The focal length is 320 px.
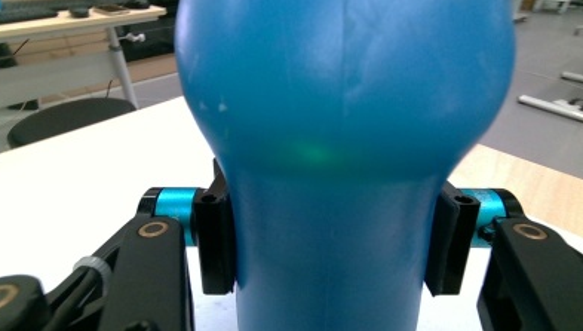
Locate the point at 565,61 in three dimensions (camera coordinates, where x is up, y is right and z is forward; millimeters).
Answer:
(908, 2400, 2787)

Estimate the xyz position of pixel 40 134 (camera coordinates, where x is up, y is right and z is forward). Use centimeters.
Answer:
(8.1, -65.1, 83.1)

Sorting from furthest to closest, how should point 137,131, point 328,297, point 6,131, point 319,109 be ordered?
point 6,131 > point 137,131 > point 328,297 > point 319,109

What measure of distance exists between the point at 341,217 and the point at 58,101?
2.421m

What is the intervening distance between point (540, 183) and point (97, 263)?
0.388m

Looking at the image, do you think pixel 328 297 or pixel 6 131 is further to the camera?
pixel 6 131

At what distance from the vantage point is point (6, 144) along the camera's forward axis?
1.385m

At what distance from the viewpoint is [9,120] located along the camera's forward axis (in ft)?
5.595

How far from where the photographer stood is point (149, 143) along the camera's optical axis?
1.102 feet

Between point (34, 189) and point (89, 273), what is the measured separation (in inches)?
10.66

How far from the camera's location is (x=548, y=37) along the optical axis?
136.15 inches

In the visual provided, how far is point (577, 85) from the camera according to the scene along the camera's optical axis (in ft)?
7.697

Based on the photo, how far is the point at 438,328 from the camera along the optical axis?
0.172 meters

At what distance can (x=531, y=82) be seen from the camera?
238.8 cm

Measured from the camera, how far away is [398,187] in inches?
2.45

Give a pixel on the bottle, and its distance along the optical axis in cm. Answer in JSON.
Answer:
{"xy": [340, 137], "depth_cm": 5.5}

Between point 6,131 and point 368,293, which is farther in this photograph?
point 6,131

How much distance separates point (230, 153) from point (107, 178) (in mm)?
267
